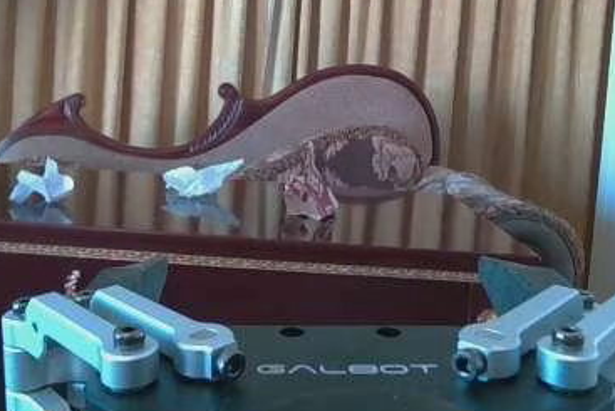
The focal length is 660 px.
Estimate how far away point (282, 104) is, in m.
2.468
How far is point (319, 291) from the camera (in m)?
0.866
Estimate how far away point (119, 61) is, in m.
2.946
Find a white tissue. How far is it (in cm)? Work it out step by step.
Location: (52, 185)
Opposite edges: (10, 199), (63, 174)
Size in pixels = √((63 − 10)² + (199 − 174)²) = 59 px
Actual size ≈ 8.1 cm
Distance = focal length × actual size / size in pixels = 660 × 8.1 / 59 = 90.6 cm
